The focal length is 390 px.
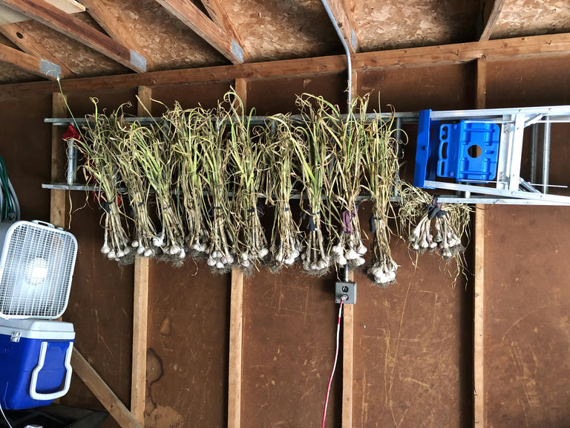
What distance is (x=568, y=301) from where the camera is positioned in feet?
5.99

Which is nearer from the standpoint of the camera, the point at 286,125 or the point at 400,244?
the point at 286,125

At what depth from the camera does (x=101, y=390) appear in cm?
236

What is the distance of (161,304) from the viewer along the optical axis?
91.4 inches

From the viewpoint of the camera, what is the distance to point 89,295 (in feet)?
8.00

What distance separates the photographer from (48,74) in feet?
7.97

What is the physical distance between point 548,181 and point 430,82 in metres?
0.72

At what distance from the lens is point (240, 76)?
86.3 inches

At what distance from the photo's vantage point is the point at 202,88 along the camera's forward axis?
228 centimetres

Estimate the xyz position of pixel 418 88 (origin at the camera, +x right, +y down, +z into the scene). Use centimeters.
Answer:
(68, -64, 199)

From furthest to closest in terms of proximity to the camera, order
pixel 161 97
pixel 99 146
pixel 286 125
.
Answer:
pixel 161 97 → pixel 99 146 → pixel 286 125

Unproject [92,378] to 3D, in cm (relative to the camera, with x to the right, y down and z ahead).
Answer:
(-117, 100, 238)

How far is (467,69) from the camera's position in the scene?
1.93 m

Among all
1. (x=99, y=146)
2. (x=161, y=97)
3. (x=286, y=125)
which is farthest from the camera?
(x=161, y=97)

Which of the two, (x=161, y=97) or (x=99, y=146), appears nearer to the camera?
(x=99, y=146)

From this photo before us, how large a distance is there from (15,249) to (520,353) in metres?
2.57

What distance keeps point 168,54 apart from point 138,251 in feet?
3.88

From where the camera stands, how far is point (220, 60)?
2.28 m

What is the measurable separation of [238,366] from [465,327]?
1210 mm

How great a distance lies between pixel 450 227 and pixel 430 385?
816 mm

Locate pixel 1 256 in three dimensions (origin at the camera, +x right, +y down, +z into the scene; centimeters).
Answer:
(-142, 21, 195)

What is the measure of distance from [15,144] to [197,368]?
6.23ft

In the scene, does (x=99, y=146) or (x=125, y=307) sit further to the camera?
(x=125, y=307)
